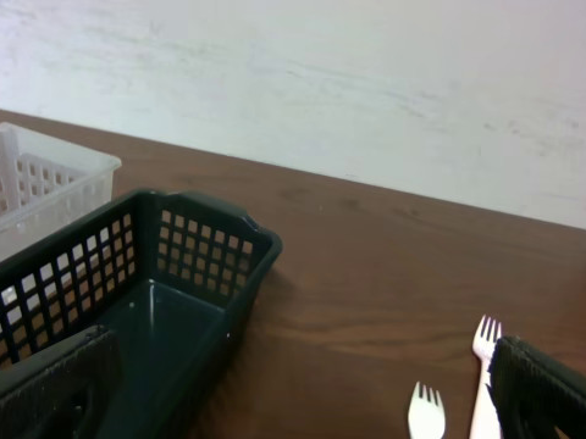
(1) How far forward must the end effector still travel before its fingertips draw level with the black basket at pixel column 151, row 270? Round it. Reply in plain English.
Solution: The gripper's remaining advance to be level with the black basket at pixel column 151, row 270 is 0.22 m.
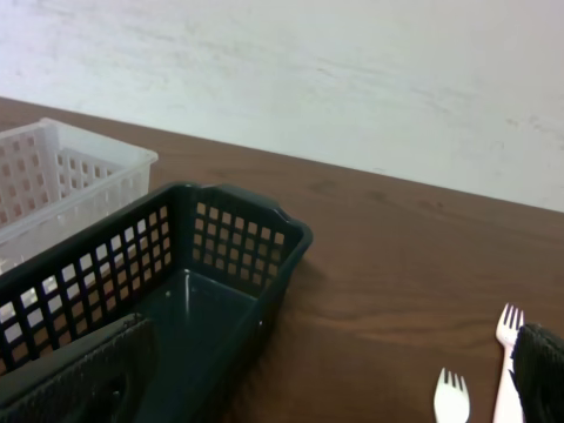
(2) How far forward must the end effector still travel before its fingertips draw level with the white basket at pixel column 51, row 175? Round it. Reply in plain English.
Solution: The gripper's remaining advance to be level with the white basket at pixel column 51, row 175 is 0.26 m.
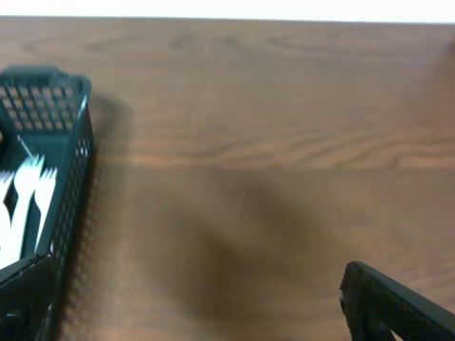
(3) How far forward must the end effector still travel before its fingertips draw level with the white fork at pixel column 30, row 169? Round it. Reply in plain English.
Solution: The gripper's remaining advance to be level with the white fork at pixel column 30, row 169 is 0.23 m.
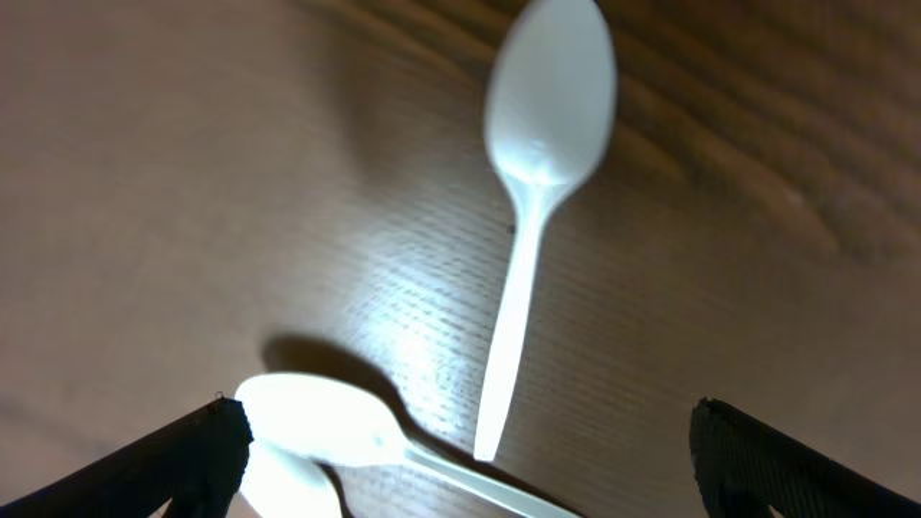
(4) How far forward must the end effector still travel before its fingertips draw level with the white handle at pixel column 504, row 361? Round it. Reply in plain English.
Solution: The gripper's remaining advance to be level with the white handle at pixel column 504, row 361 is 0.07 m.
